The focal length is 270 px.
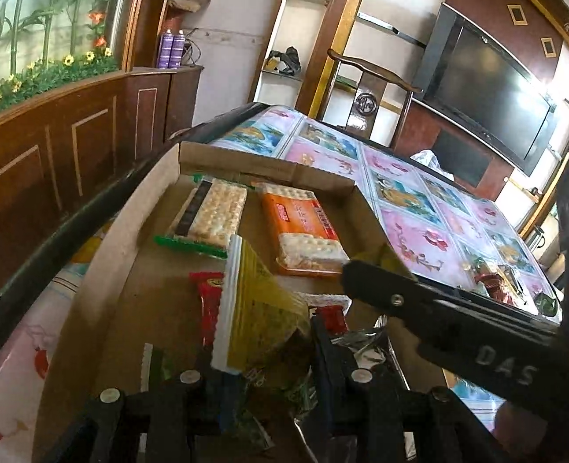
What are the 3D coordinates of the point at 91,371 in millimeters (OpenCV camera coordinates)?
(-103, 72, 102)

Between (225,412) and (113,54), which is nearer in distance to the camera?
(225,412)

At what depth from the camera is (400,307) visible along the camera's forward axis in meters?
0.106

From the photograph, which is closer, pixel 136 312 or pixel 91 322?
pixel 91 322

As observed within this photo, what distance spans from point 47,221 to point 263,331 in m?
1.094

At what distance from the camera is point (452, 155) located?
156.2 centimetres

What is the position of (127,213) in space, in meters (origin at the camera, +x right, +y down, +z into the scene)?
(-0.108, -0.015, 0.166)

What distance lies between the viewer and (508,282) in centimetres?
29.1

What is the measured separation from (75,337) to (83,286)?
2.7 centimetres

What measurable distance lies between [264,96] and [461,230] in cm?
139.5

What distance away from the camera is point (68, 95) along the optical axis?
637 millimetres

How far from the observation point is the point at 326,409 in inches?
2.64

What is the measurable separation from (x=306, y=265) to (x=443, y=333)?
137 mm

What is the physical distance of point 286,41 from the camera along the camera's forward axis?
1.280 metres

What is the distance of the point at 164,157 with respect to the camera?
22.8cm

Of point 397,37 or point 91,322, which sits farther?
point 397,37

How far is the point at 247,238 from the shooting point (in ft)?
0.716

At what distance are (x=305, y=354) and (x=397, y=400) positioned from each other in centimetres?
4.4

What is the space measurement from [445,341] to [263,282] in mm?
66

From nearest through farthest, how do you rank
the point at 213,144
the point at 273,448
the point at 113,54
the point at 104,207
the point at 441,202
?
the point at 273,448 → the point at 104,207 → the point at 213,144 → the point at 441,202 → the point at 113,54

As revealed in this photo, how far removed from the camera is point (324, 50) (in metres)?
1.261

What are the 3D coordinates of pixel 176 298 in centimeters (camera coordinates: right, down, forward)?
(-6.9, 4.2, 16.1)

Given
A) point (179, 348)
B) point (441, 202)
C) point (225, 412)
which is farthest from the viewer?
point (441, 202)
